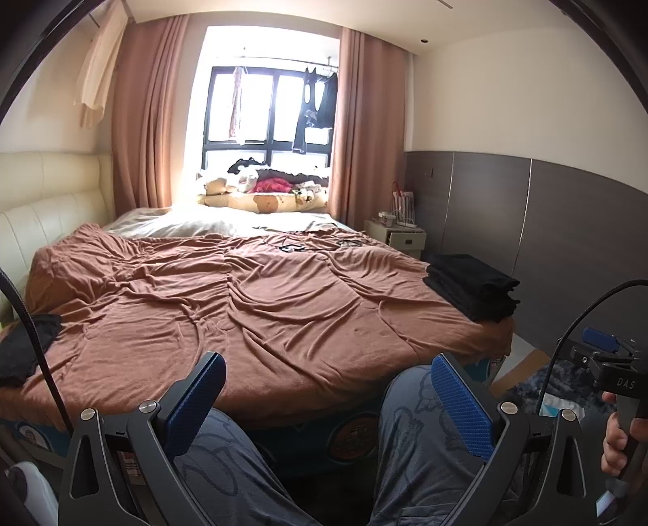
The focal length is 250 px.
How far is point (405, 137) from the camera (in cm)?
204.1
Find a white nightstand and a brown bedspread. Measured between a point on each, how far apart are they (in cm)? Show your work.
White nightstand: at (408, 240), depth ≈ 192.3 cm
Brown bedspread: at (311, 329), depth ≈ 55.5 cm
Difference across the image ≈ 82.7 cm
Depth difference = 192.3 - 55.5 = 136.8 cm
Total distance = sqrt(difference across the image^2 + depth difference^2) = sqrt(82.7^2 + 136.8^2) = 159.9 cm
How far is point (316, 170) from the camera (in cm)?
221.6
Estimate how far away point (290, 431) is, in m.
0.420
